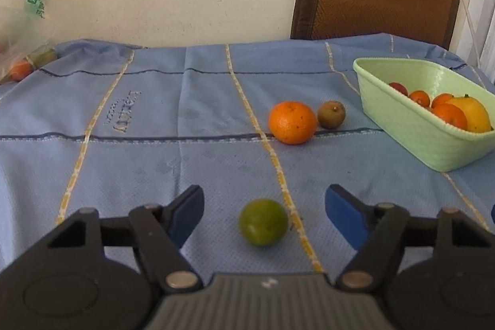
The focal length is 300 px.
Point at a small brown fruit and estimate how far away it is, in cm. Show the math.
Pixel: (331, 115)
Edge pixels: (331, 100), (331, 129)
Size in pixels = 129 − 100 = 29 px
Real size ≈ 2.7 cm
Distance = focal length × real size ÷ size in pixels = 300 × 2.7 ÷ 29 = 27.9 cm
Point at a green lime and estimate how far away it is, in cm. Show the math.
Pixel: (262, 221)
Edge pixels: (238, 222), (288, 222)
Size in pixels = 288 − 238 = 50 px
Real size ≈ 2.8 cm
Distance = focal length × real size ÷ size in pixels = 300 × 2.8 ÷ 50 = 16.8 cm
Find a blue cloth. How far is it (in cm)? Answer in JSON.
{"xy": [174, 125], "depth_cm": 25.9}
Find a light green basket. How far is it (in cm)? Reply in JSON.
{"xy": [446, 147], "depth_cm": 21.5}
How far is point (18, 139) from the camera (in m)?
0.20
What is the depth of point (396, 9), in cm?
49.2
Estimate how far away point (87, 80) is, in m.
0.32
